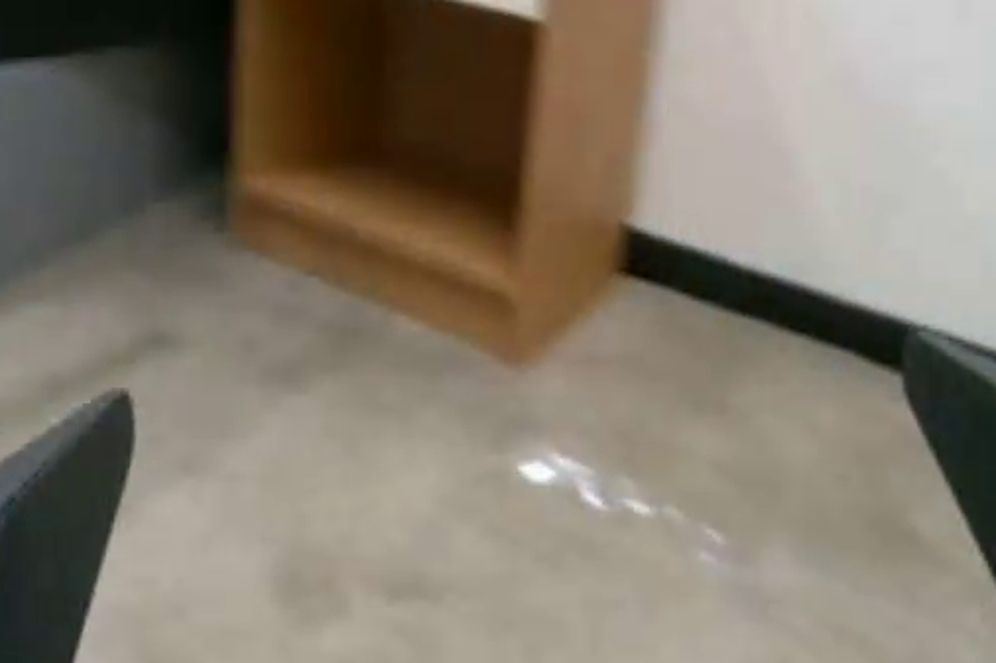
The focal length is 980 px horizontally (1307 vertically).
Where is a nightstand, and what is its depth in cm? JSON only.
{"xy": [445, 38], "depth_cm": 132.2}
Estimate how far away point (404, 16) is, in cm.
134.8
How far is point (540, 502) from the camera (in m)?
0.82
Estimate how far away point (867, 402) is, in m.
1.05
